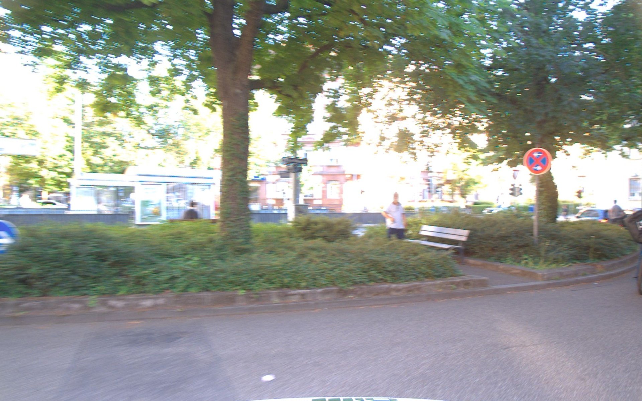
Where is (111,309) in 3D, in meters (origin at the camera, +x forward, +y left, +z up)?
(7.47, 2.97, -1.48)

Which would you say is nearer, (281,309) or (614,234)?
(281,309)

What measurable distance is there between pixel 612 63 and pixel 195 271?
16.2 meters

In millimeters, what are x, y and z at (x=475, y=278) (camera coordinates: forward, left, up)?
(9803, -2719, -1409)

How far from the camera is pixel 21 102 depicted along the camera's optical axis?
124ft

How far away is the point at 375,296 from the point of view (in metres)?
8.65

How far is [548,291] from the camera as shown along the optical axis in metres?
9.73

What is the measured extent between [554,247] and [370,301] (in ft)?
21.0

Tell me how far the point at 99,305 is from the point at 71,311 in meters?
0.36

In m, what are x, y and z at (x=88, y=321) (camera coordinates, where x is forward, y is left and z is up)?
(7.18, 3.16, -1.57)

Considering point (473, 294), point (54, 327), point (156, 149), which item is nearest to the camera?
point (54, 327)

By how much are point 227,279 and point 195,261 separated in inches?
21.9

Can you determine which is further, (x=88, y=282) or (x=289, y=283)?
(x=289, y=283)

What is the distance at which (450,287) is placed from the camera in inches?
371

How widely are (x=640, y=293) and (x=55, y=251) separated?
9.59 m

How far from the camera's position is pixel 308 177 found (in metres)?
64.1

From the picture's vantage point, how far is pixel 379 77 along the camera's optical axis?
66.2 ft

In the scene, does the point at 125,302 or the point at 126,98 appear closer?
the point at 125,302

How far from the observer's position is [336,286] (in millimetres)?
8603

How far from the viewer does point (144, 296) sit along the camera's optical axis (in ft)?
24.9

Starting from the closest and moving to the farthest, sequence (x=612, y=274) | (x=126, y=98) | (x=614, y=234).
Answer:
1. (x=612, y=274)
2. (x=614, y=234)
3. (x=126, y=98)

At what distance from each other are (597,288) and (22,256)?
379 inches

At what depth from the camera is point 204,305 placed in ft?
25.4
